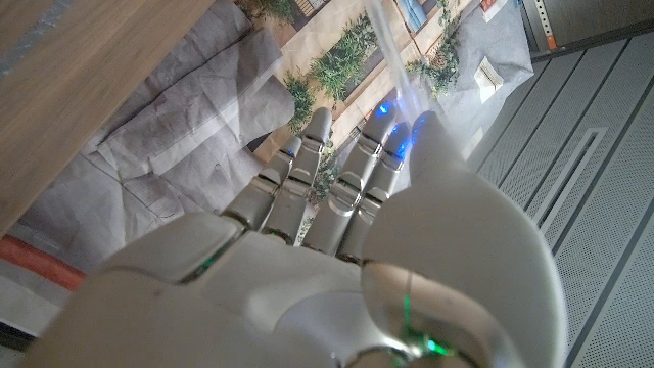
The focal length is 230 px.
Q1. Please tell me the depth of the spot at (598, 123) as seen from the camera. I need it in inches.
A1. 50.6 inches.

Q2. Please tell me the depth of the spot at (142, 115) as seen from the camera. I need it in inches.
A2. 18.9 inches.

Q3. Please tell me the depth of the spot at (555, 229) as seen from the camera. I need it in inches.
A3. 44.8 inches.

Q4. Please tell me the depth of the spot at (119, 173) as seen from the camera. I need it in inches.
A4. 18.9 inches.

